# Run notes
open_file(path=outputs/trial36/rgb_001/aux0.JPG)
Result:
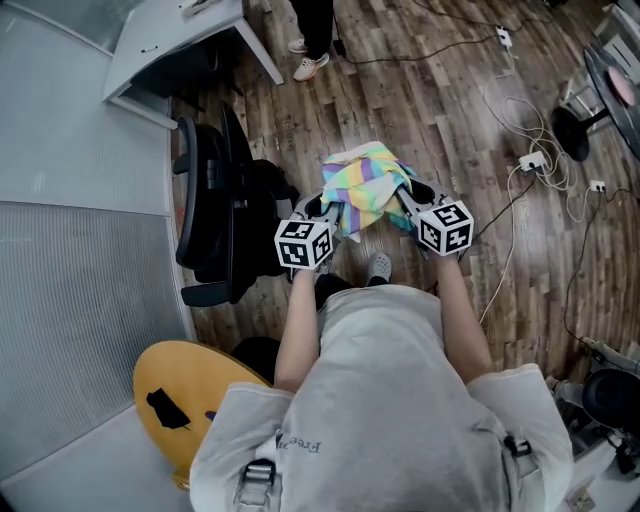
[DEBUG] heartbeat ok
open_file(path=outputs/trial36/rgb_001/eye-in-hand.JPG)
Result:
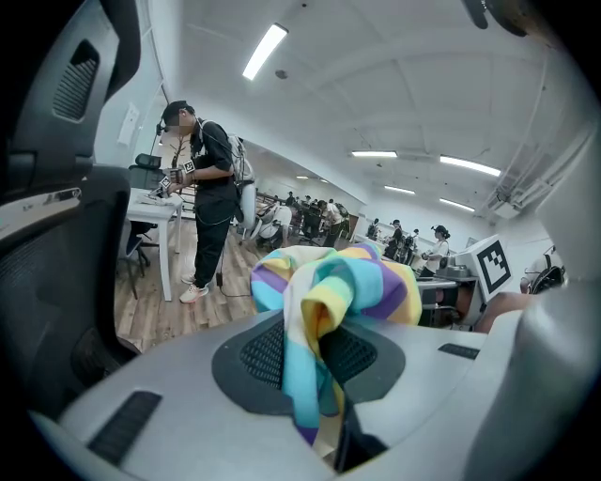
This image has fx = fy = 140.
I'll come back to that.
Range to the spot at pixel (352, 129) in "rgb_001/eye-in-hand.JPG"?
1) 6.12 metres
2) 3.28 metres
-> 2
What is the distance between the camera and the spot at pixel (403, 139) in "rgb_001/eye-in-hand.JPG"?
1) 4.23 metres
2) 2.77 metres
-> 2
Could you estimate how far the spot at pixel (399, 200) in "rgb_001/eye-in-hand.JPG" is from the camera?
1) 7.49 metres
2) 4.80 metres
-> 2
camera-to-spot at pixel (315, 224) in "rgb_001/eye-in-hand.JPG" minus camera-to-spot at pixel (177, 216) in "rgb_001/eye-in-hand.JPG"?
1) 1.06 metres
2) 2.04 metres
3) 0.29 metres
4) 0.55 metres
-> 2
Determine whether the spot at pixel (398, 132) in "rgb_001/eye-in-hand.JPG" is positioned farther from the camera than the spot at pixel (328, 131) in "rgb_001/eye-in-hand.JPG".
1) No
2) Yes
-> 1
